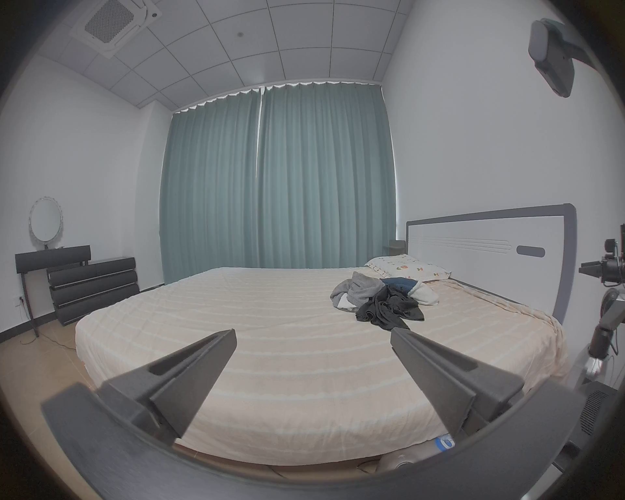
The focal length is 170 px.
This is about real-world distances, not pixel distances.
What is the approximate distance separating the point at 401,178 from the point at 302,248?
55.07 inches

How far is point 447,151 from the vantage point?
2.938 ft

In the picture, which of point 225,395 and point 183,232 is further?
point 183,232

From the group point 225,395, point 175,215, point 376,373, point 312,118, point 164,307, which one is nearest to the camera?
point 225,395

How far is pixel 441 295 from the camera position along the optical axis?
759 millimetres

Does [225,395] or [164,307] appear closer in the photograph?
[225,395]

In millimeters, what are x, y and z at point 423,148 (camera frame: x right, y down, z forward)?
(995, -898, 1188)

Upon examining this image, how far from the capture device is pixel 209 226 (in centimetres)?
200.6

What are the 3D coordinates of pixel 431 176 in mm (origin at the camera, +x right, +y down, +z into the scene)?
(989, -597, 1142)

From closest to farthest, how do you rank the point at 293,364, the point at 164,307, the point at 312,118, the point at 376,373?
the point at 376,373, the point at 293,364, the point at 164,307, the point at 312,118

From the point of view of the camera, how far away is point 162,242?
6.730ft

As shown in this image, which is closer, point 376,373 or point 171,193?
point 376,373

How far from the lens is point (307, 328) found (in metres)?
0.563

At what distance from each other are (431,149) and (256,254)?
2072mm

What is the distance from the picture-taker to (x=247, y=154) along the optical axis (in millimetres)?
1894

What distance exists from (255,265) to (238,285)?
0.957m

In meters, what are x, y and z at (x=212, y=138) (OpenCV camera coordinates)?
(-1.393, -1.555, 1.889)

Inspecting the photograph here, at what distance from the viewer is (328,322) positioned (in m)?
0.604

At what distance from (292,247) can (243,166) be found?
121.6 cm

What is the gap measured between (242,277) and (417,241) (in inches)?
61.33

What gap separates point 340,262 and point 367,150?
4.633 feet

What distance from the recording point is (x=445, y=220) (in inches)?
39.65

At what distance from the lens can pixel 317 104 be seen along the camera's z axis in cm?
179.7
